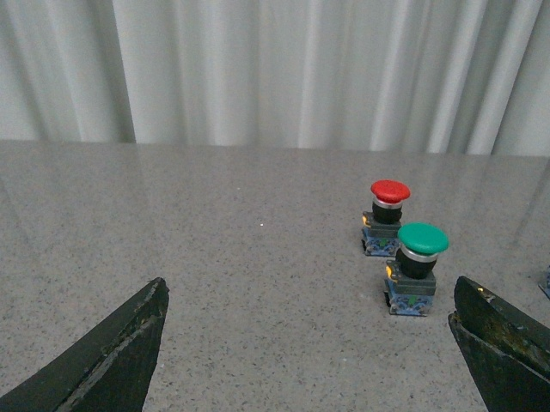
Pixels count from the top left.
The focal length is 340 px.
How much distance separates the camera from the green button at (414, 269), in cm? roughly 26.8 cm
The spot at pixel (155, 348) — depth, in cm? roughly 9.0 cm
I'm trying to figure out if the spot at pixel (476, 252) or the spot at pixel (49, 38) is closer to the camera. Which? the spot at pixel (476, 252)
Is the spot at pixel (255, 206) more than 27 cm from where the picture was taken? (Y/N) Y
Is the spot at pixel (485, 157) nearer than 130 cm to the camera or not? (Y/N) Y
